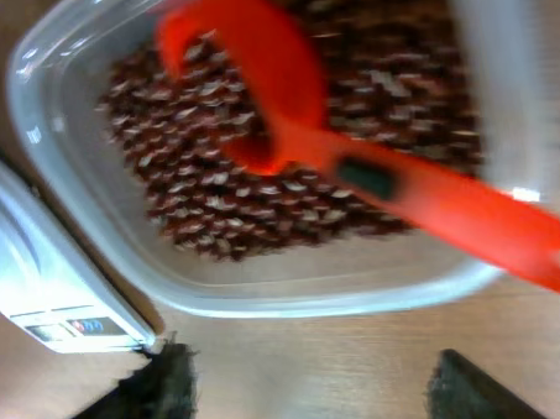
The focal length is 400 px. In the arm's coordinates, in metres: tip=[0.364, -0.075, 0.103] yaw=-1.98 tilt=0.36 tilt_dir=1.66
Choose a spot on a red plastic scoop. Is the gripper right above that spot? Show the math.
Red plastic scoop: at (256, 22)
Where the gripper would land: (373, 226)
Gap right in the picture ≈ -0.041 m
Gap up in the picture ≈ 0.064 m
Picture right, in the arm's axes = (cos(yaw), sin(yaw)) = (cos(-1.98), sin(-1.98)) = (-0.398, -0.917)
Picture up, in the arm's axes = (-sin(yaw), cos(yaw)) = (0.917, -0.398)
Move = gap right × picture right + gap up × picture up = -0.041 × (-0.398, -0.917) + 0.064 × (0.917, -0.398) = (0.075, 0.012) m
Target = tip + move = (0.364, -0.075) + (0.075, 0.012) = (0.439, -0.063) m
Length of the move = √(0.075² + 0.012²) = 0.076 m
Lined up (within 0.02 m)? 0.076 ≥ 0.02, so no
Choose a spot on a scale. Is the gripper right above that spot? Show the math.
Scale: at (20, 268)
Where the gripper would land: (373, 226)
Gap right in the picture ≈ -0.247 m
Gap up in the picture ≈ -0.105 m
Picture right, in the arm's axes = (cos(yaw), sin(yaw)) = (cos(-1.98), sin(-1.98)) = (-0.398, -0.917)
Picture up, in the arm's axes = (-sin(yaw), cos(yaw)) = (0.917, -0.398)
Move = gap right × picture right + gap up × picture up = -0.247 × (-0.398, -0.917) + (-0.105) × (0.917, -0.398) = (0.002, 0.268) m
Target = tip + move = (0.364, -0.075) + (0.002, 0.268) = (0.366, 0.193) m
Length of the move = √(0.002² + 0.268²) = 0.268 m
Lined up (within 0.02 m)? 0.268 ≥ 0.02, so no
